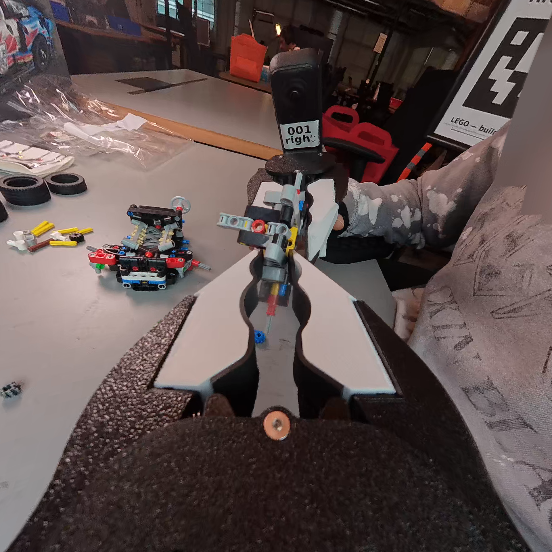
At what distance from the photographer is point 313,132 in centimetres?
23.8

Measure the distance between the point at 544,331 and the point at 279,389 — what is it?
0.189 metres

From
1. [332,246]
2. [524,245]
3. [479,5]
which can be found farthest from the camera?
[479,5]

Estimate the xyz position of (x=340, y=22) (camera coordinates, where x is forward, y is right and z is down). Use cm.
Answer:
(438.7, 122.3, -479.5)

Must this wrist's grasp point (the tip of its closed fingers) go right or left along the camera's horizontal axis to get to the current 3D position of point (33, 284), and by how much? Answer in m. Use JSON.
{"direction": "left", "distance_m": 0.229}

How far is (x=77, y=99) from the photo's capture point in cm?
49.6

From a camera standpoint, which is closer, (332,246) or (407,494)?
(407,494)

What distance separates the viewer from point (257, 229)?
0.137 m

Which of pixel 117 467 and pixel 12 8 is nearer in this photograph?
pixel 117 467

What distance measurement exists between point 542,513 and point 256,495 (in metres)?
0.207

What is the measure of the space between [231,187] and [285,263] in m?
0.377

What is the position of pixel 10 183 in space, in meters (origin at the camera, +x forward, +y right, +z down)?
(0.289, -0.332, -0.116)

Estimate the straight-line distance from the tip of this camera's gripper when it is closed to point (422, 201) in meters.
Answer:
0.324

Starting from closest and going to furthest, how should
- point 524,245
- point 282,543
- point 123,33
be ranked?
1. point 282,543
2. point 524,245
3. point 123,33

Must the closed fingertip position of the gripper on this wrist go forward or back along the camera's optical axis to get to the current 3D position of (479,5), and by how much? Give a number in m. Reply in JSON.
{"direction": "forward", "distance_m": 3.801}

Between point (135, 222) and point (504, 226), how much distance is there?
0.368 metres

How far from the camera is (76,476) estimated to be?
47mm

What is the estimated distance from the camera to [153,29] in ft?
10.312

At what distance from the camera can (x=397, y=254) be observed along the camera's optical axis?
789 millimetres

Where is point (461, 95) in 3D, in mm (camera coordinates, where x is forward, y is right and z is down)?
(568, 454, -443)

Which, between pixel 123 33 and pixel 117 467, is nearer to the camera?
pixel 117 467

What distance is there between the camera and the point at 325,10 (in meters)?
4.306

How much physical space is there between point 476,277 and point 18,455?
1.181 ft

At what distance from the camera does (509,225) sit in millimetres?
201

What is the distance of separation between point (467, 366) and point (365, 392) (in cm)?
18.2

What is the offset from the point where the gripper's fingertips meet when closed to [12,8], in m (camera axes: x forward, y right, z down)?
(0.222, -0.426, -0.418)

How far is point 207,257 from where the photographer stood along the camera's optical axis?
0.302 metres
